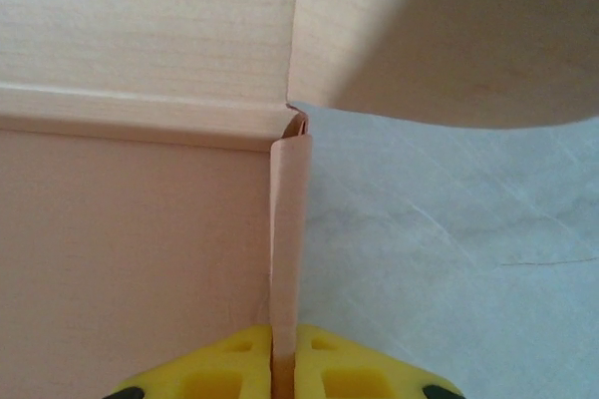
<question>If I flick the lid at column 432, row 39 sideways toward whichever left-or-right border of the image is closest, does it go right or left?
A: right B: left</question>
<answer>A</answer>
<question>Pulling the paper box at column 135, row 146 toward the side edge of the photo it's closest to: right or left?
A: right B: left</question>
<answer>B</answer>
